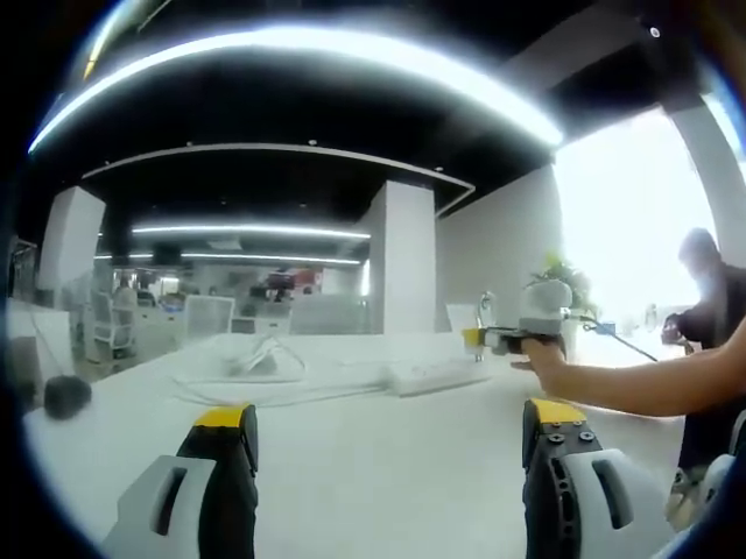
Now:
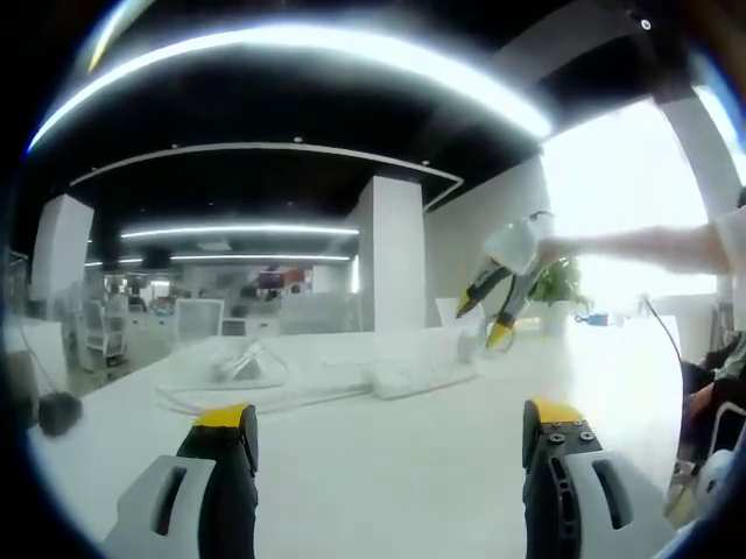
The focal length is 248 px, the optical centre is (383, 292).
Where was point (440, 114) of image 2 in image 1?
[452, 120]
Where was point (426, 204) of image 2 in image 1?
[438, 210]
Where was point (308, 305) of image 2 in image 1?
[318, 307]
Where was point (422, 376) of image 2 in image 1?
[435, 376]
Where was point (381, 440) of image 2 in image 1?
[397, 435]
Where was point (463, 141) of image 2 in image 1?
[475, 148]
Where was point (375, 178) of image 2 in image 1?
[389, 183]
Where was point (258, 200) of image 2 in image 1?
[270, 201]
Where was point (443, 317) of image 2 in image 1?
[453, 323]
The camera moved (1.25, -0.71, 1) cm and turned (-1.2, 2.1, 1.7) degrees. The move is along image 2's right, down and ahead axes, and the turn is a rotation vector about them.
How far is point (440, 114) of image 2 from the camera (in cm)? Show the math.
Same point in image 1: (452, 120)
Lens distortion: too large to triangulate
Estimated depth ≈ 191.1 cm
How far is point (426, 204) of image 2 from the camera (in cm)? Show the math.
Same point in image 1: (438, 210)
Lens distortion: small
Without the rotation = (438, 210) rotated by (1.2, -2.1, -1.7) degrees = (426, 203)
Shift in y = 203 - 204 = -1 px, too small to triangulate
Estimated depth ≈ 396.1 cm
